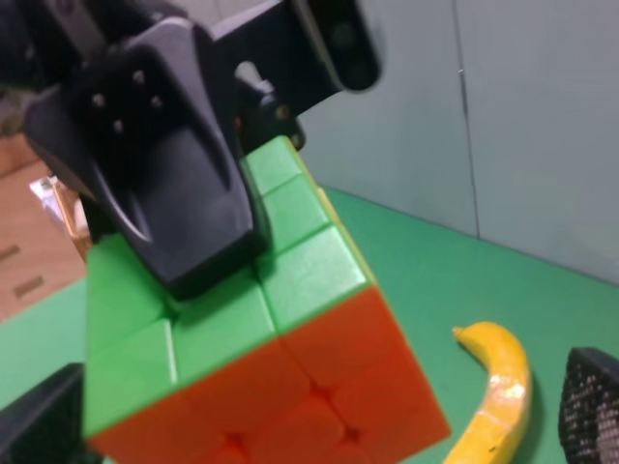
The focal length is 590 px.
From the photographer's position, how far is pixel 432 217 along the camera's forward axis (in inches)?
24.94

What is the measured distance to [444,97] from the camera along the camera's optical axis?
531mm

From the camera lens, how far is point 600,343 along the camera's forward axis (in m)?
0.463

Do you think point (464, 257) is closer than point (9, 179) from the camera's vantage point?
Yes

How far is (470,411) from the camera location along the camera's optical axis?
17.26 inches

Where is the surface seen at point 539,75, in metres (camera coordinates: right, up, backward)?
(0.173, 0.120, -0.452)

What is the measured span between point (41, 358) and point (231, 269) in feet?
1.869

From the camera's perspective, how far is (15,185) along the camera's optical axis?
279.1cm

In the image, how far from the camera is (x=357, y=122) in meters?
0.637

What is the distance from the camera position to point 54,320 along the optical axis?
2.147 ft

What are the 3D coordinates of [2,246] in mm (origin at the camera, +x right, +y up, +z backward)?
(-1198, -54, -2307)

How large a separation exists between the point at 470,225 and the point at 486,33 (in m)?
0.200

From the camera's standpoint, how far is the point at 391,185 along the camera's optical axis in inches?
25.77

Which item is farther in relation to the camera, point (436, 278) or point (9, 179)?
point (9, 179)

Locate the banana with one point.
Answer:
(494, 395)

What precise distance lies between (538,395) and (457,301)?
124 mm

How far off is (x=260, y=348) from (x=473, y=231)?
1.737ft
